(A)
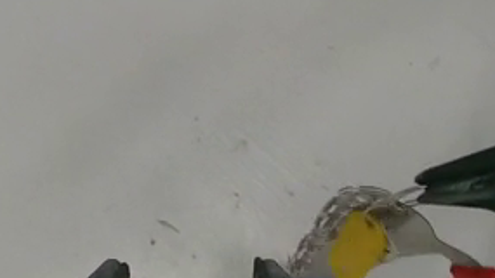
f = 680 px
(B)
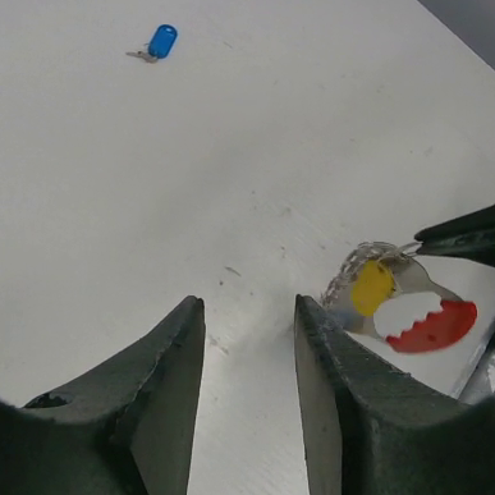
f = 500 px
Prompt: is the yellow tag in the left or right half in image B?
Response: right

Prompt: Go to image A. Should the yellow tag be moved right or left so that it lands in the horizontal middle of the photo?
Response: left

